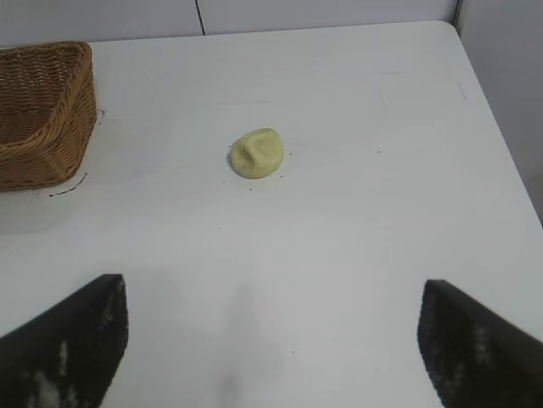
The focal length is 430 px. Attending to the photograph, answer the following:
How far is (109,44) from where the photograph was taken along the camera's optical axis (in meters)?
0.78

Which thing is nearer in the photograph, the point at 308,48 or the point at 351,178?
the point at 351,178

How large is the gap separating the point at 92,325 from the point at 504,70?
749mm

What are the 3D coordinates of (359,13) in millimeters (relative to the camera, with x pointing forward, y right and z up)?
(746, 145, 309)

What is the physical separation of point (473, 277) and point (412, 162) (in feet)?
0.53

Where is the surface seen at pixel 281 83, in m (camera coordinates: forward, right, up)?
(0.652, 0.010, 0.166)

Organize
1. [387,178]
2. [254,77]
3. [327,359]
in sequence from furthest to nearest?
[254,77], [387,178], [327,359]

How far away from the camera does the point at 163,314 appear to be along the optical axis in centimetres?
38.9

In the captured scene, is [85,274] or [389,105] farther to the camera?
[389,105]

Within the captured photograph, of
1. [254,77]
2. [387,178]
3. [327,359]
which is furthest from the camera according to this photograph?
[254,77]

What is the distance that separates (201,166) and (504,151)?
1.176 ft

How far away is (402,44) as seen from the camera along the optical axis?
71.3 centimetres

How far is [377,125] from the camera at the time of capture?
565 mm

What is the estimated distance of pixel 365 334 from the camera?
1.196 ft

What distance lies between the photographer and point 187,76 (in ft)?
2.24

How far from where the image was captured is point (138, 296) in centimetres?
40.4

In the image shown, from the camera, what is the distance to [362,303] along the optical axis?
385 mm

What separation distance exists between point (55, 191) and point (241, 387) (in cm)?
32.5

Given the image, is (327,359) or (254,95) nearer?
(327,359)

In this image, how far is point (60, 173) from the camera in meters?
0.50

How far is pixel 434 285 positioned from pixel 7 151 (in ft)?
1.51

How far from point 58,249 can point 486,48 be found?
675 mm

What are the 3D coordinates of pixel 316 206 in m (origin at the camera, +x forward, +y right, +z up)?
(0.472, 0.045, -0.013)
